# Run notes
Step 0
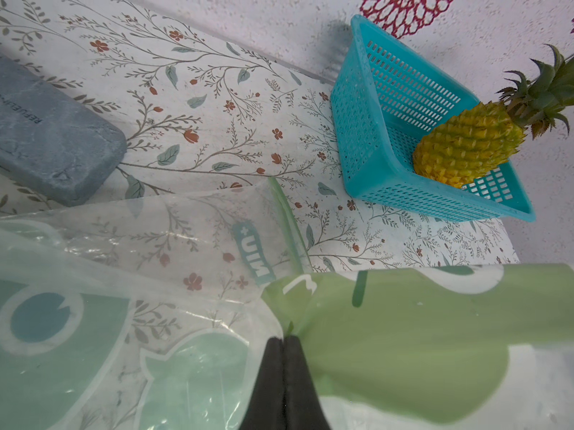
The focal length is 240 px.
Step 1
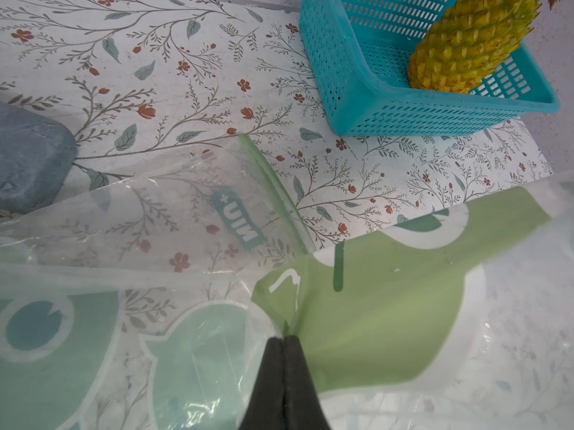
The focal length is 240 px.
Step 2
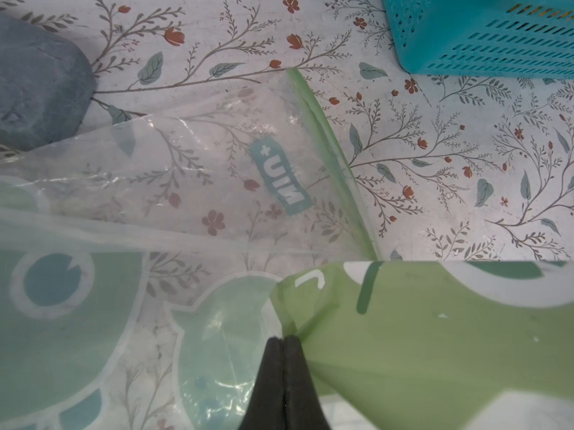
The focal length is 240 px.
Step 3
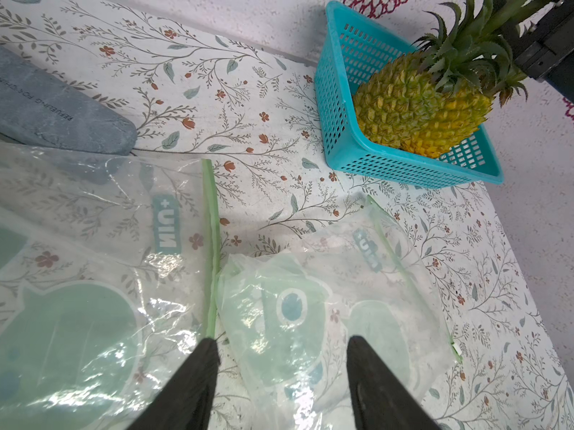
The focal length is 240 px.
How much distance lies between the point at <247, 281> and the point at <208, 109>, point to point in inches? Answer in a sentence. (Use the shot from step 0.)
Taking depth into account, the point at <247, 281> and the point at <208, 109> are 7.7 inches apart.
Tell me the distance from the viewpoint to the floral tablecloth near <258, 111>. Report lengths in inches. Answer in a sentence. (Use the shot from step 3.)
From the look of it, the floral tablecloth near <258, 111> is 14.5 inches from the camera.
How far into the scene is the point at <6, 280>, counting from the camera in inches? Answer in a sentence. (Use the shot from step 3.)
The depth of the point at <6, 280> is 7.9 inches.
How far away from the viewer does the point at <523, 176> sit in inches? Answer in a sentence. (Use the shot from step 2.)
From where the picture was taken, the point at <523, 176> is about 9.6 inches away.
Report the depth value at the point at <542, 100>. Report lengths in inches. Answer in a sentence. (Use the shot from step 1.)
From where the picture was taken, the point at <542, 100> is about 13.6 inches away.
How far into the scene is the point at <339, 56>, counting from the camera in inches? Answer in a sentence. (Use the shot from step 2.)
The depth of the point at <339, 56> is 8.9 inches.
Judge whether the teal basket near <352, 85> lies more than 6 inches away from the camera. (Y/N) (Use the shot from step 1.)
Y
